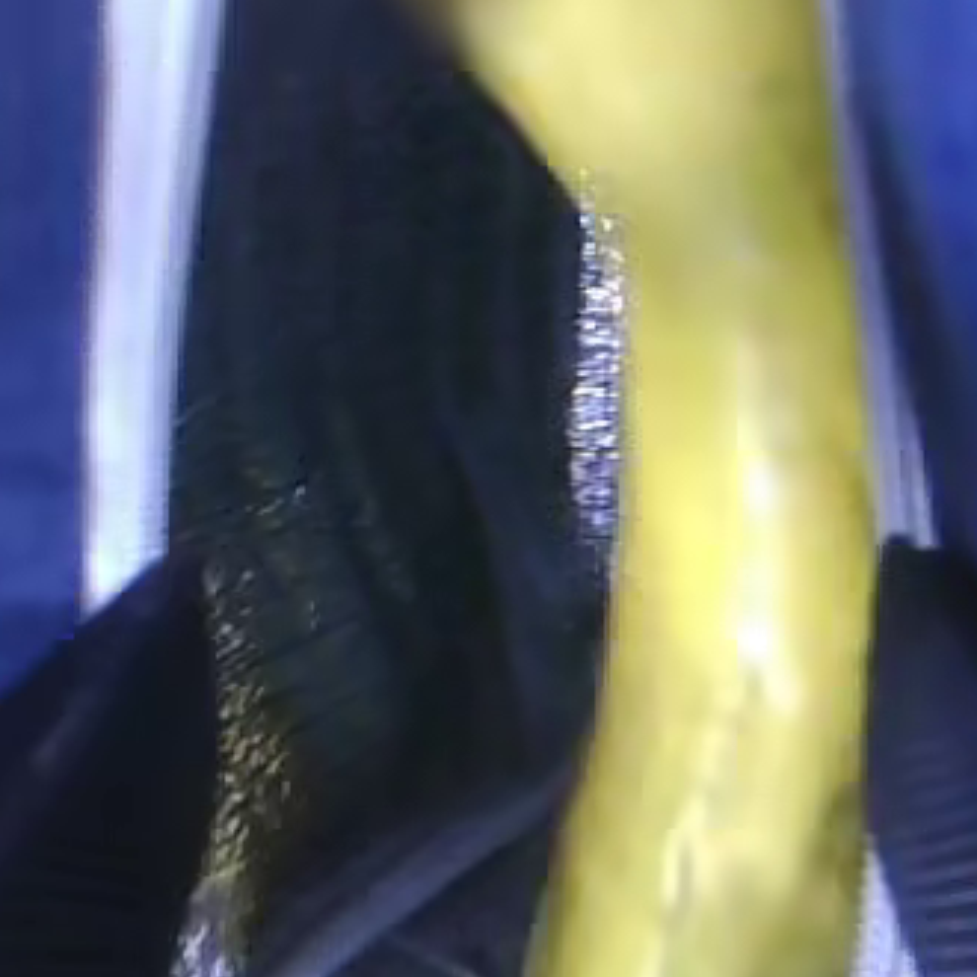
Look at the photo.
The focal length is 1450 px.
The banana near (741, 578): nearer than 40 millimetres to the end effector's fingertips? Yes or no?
Yes
